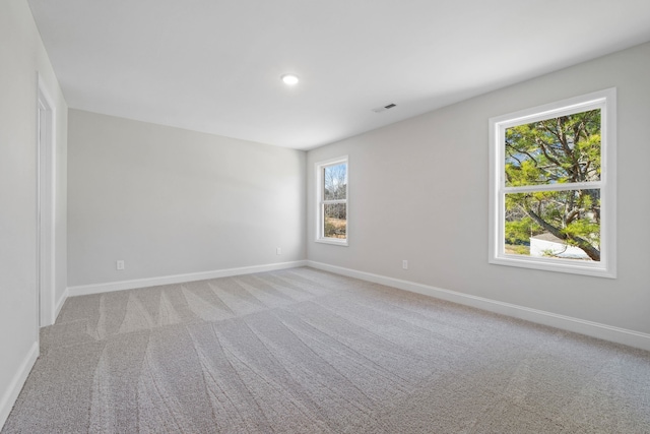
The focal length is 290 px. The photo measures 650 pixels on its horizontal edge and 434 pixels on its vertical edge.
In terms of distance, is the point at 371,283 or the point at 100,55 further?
the point at 371,283

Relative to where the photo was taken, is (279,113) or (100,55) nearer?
(100,55)

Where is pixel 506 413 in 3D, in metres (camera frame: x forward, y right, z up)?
(1.60, 1.01, -1.09)

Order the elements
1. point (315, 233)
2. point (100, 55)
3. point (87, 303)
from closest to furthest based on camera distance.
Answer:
1. point (100, 55)
2. point (87, 303)
3. point (315, 233)

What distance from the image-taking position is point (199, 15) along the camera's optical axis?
2043 mm

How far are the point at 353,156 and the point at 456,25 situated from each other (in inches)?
117

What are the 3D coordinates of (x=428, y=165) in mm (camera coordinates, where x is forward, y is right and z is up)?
(3885, 1396, 702)

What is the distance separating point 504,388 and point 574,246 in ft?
5.96

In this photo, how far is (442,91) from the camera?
325cm

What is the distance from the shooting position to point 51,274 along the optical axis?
2807 millimetres

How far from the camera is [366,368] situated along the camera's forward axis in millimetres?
2047

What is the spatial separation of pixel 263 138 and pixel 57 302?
11.8ft

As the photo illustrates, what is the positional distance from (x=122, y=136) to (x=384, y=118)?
3.76 metres

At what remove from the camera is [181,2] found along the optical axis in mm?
1916

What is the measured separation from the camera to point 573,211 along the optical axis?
2814 mm

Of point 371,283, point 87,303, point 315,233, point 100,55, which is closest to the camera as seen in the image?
point 100,55

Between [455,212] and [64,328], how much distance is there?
4.31 m

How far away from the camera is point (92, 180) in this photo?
3889 mm

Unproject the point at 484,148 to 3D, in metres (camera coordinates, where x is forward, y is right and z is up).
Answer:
(3.30, 1.84, 0.78)

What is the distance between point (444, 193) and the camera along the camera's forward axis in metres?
3.70

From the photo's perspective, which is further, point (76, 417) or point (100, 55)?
point (100, 55)

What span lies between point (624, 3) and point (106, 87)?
4578 mm

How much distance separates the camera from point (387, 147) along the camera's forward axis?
175 inches
